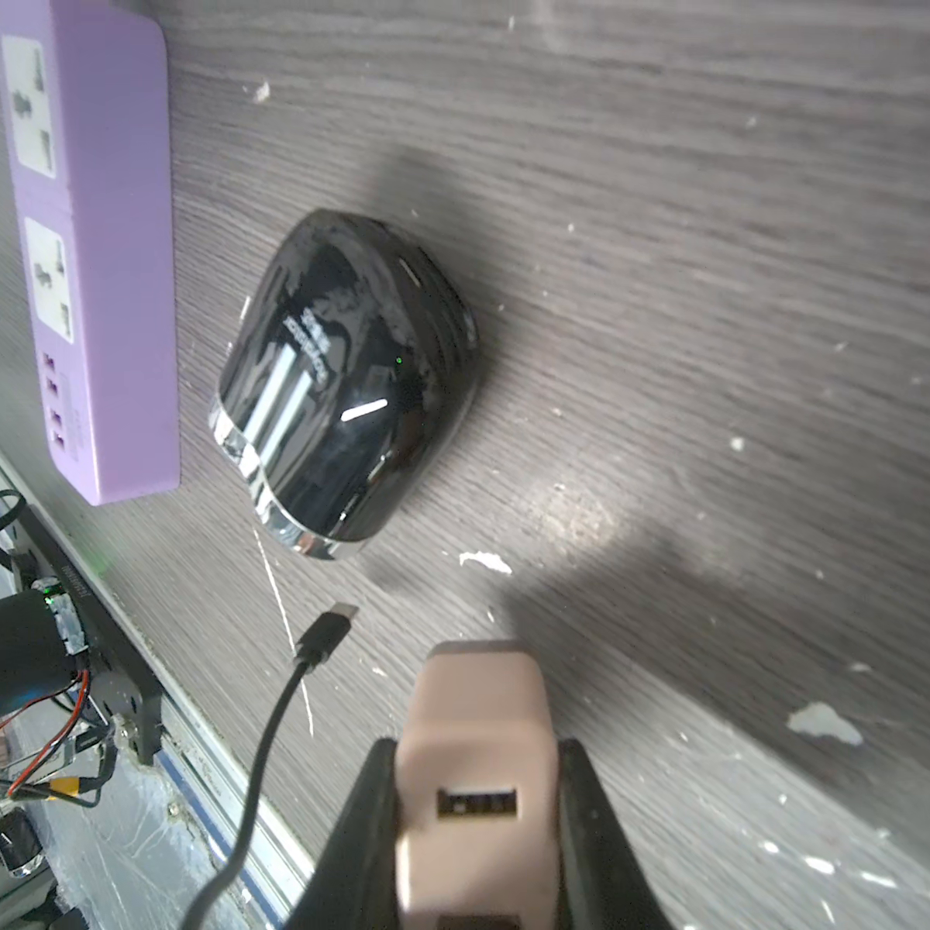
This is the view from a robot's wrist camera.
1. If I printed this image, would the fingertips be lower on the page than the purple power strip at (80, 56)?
Yes.
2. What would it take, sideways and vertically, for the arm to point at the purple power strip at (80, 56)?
Left by 12.2 centimetres; up by 12.0 centimetres.
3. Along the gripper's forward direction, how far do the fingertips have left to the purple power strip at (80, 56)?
11.9 centimetres.
